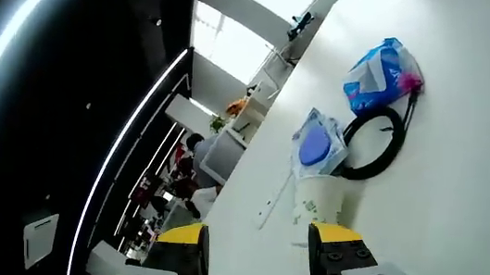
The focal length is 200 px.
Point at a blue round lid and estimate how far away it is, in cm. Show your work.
Location: (315, 147)
Edge pixels: (305, 165), (324, 130)
Size in pixels = √((324 - 305)² + (165 - 130)²) = 40 px
Real size ≈ 8.1 cm
Depth = focal length × real size / size in pixels = 200 × 8.1 / 40 = 40.5 cm
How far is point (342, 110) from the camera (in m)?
0.411
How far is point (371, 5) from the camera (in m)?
0.613
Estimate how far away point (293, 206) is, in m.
0.359
